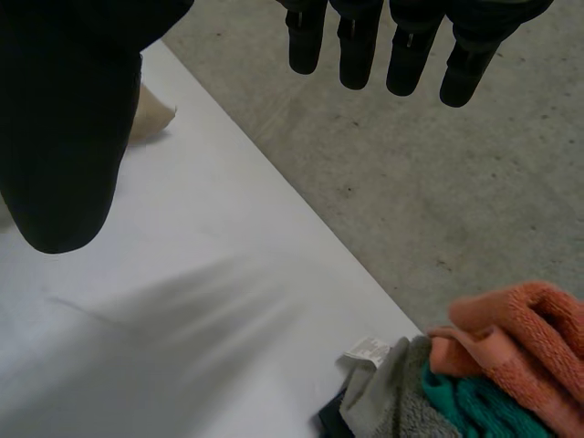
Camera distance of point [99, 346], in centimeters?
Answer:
~20.5 cm
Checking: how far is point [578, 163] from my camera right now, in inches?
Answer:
~20.6 in
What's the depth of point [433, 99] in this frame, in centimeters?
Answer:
~59.2 cm
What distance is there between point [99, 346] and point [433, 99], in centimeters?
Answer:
~58.7 cm
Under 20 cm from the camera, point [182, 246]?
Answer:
no
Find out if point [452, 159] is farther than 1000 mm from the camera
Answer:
no
